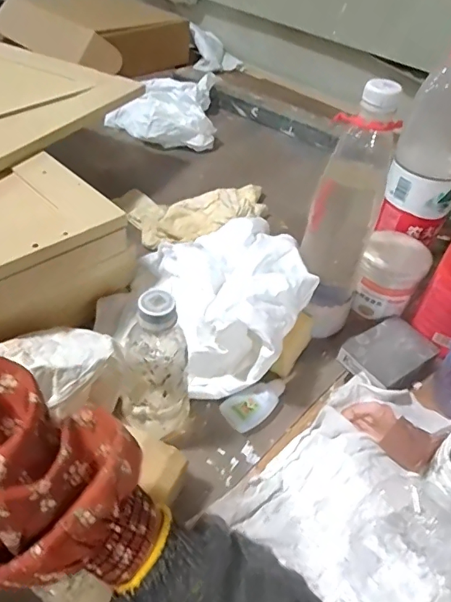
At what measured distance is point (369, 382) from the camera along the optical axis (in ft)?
1.705

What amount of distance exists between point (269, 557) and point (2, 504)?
17.1cm

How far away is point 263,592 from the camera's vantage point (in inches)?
11.03

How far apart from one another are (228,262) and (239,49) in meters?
0.922

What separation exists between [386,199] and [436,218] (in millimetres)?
64

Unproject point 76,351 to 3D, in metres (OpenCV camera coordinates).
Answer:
(-0.142, 0.048, 0.456)

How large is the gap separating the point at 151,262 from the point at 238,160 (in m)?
0.322

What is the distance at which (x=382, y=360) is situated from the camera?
1.739 feet

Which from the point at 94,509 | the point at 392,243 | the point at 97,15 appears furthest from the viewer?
the point at 97,15

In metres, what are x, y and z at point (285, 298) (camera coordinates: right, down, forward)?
(0.059, -0.002, 0.472)

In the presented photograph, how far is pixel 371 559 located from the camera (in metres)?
0.399

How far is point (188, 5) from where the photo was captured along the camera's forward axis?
121.8 cm

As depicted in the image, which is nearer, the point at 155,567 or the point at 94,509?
the point at 94,509

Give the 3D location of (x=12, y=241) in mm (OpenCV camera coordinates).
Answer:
(-200, -56, 448)

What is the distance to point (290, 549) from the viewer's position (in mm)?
401

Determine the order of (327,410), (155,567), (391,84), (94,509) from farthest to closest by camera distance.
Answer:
(327,410) → (391,84) → (155,567) → (94,509)

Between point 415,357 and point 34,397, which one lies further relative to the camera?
point 415,357

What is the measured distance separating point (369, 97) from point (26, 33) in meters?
1.083

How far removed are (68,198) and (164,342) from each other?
222 millimetres

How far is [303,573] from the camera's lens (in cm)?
39.0

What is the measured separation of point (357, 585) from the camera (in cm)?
38.8

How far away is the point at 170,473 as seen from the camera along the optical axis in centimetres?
39.4

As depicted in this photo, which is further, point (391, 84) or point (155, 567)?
point (391, 84)
